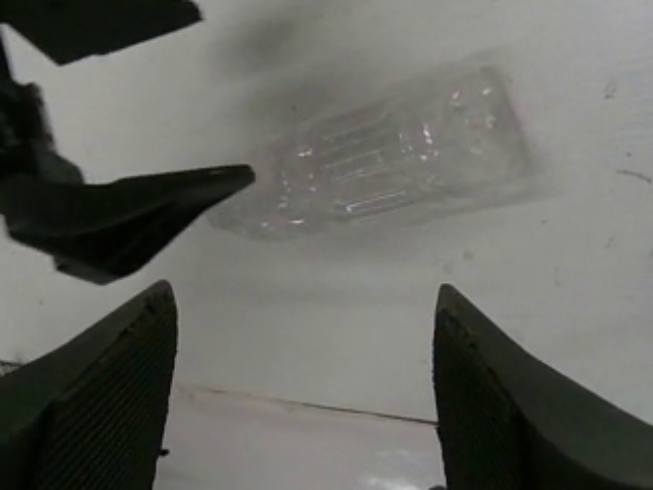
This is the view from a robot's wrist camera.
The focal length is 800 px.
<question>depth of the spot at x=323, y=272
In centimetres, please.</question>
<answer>Maybe 49.8 centimetres.</answer>
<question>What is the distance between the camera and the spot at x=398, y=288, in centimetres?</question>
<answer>Its depth is about 46.3 centimetres.</answer>
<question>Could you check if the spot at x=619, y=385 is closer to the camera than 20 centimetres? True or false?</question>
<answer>False</answer>
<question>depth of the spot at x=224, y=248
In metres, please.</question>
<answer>Roughly 0.553 metres.</answer>
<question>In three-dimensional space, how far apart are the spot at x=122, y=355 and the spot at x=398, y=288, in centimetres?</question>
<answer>Approximately 35.9 centimetres.</answer>
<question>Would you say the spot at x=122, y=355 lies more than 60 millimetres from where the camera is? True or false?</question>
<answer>True</answer>
